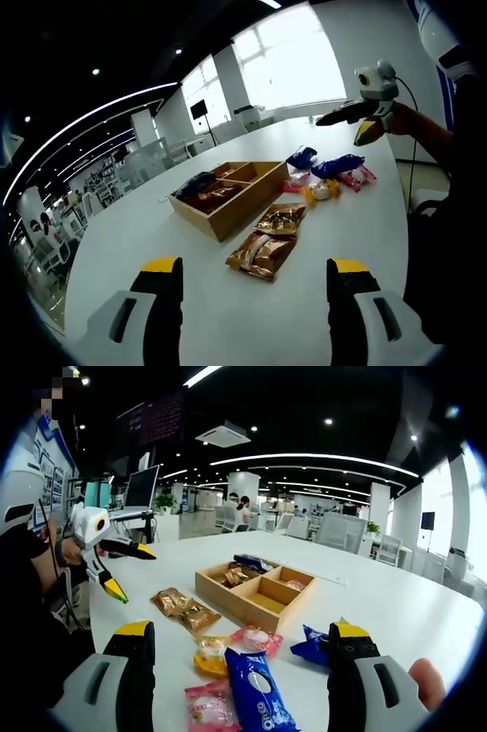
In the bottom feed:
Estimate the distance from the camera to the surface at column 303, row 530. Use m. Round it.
Roughly 4.8 m
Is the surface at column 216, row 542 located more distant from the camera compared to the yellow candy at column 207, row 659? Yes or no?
Yes
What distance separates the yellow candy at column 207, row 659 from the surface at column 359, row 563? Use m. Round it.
Roughly 0.8 m
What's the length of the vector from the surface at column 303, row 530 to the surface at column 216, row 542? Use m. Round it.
Roughly 4.6 m
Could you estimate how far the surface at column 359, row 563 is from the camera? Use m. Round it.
Roughly 0.7 m
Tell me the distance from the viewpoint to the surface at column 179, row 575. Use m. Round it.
Roughly 0.4 m
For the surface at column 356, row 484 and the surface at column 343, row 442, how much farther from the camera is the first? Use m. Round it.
Roughly 2.1 m
